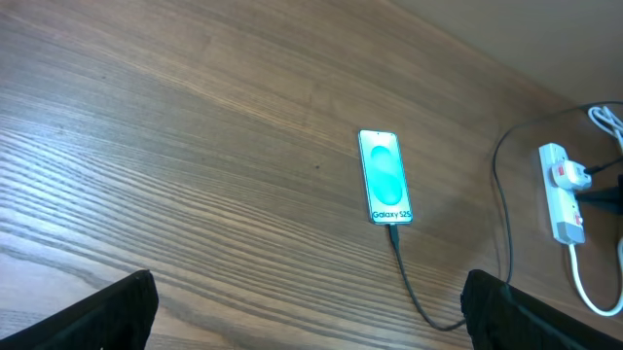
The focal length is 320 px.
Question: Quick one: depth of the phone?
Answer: 479 millimeters

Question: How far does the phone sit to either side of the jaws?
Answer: 106 millimeters to the right

